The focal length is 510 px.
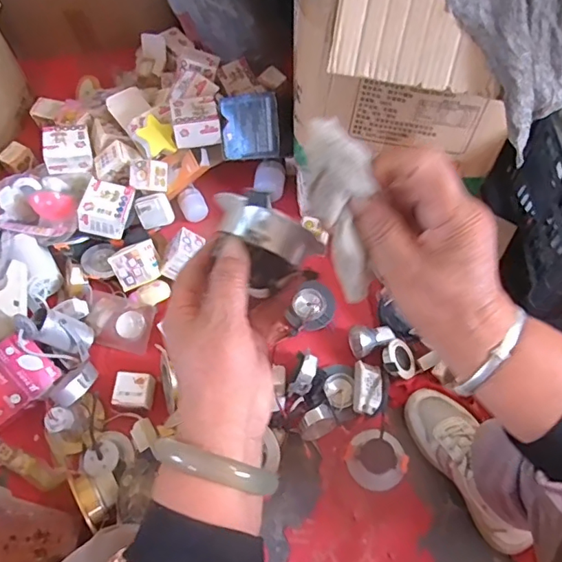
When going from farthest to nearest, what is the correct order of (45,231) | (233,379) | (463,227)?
(45,231) > (233,379) > (463,227)

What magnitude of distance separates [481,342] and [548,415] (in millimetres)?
53

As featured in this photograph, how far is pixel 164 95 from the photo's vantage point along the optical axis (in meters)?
1.038

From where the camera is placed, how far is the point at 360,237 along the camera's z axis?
0.286 m

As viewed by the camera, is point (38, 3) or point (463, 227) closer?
point (463, 227)

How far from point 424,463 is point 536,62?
0.572 m

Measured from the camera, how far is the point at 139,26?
3.850ft

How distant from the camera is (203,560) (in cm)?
26.4

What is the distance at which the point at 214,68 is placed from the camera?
3.412 ft

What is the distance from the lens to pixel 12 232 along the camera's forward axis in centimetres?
92.6

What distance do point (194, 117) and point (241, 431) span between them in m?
0.740

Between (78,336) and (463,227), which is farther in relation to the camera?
(78,336)

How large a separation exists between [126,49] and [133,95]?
1.063 feet

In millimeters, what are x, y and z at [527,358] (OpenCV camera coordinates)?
(133, 42, 278)

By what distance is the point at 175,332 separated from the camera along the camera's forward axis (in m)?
0.308

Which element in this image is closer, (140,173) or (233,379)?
(233,379)

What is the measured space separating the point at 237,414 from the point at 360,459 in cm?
54.7

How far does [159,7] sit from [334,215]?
3.513 feet

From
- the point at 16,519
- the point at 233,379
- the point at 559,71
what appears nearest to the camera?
the point at 233,379

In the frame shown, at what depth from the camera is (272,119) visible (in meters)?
0.893

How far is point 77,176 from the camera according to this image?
949mm

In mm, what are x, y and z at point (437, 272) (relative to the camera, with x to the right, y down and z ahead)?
(80, -5, 264)

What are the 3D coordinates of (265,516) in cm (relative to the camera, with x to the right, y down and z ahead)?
(-2.3, 35.5, 76.9)
